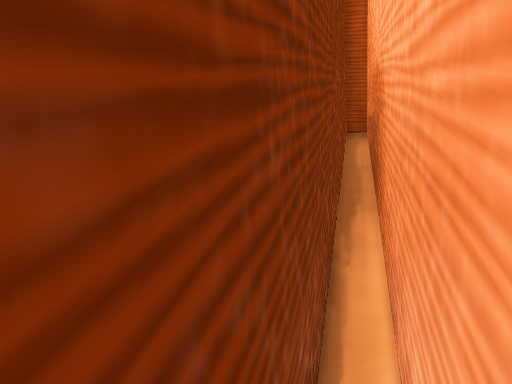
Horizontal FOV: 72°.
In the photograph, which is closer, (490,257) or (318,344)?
(490,257)

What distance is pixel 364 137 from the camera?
454.0 cm

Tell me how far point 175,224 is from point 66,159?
112 millimetres

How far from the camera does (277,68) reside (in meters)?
0.621

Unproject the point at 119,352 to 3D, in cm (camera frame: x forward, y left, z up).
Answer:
(20.5, 7.9, -9.3)

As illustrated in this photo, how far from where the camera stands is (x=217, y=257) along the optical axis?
35.0 centimetres

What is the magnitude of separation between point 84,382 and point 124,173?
112 millimetres

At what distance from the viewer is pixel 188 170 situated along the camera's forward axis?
29.0 centimetres

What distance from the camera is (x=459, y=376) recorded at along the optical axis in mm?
495

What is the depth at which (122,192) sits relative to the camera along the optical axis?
0.209 meters

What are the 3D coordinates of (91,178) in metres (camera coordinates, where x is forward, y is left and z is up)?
(0.184, 0.086, 0.007)

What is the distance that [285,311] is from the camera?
67.8cm

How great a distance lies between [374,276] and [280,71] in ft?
4.420

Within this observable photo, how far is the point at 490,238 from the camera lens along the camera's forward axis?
1.237ft

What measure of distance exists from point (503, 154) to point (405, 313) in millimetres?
836

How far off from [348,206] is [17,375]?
2.506m

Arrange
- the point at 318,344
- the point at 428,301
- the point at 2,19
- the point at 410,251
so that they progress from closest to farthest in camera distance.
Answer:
the point at 2,19, the point at 428,301, the point at 410,251, the point at 318,344

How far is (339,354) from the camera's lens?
128.7 cm

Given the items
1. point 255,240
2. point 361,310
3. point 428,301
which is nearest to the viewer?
point 255,240

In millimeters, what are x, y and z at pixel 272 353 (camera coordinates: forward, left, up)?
(573, -27, -262)

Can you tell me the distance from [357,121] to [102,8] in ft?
16.124

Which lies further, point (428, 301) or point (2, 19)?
point (428, 301)

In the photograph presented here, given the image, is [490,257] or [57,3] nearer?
[57,3]
